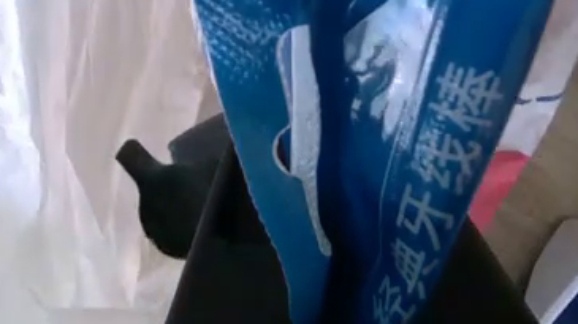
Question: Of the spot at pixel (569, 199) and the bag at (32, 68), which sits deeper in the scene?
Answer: the spot at pixel (569, 199)

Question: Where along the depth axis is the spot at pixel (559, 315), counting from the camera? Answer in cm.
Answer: approximately 19.1cm

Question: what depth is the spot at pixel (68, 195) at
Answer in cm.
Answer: approximately 22.2cm

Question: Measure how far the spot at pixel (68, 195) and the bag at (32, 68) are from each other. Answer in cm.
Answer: approximately 6.6cm

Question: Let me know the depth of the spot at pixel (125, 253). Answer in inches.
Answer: approximately 10.1in

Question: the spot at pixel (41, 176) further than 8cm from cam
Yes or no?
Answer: yes

